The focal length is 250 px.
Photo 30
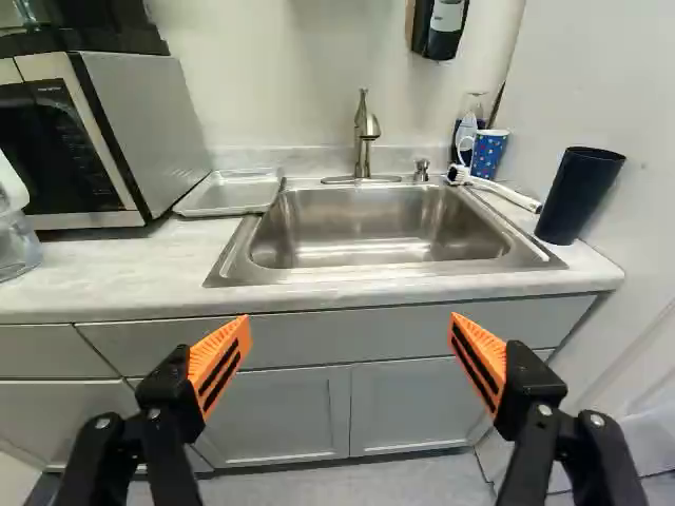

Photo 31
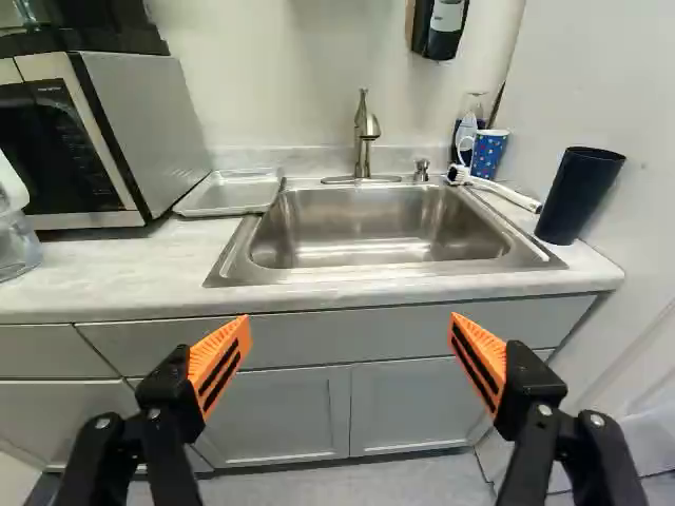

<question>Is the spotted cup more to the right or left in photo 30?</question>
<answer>right</answer>
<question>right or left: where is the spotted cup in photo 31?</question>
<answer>right</answer>
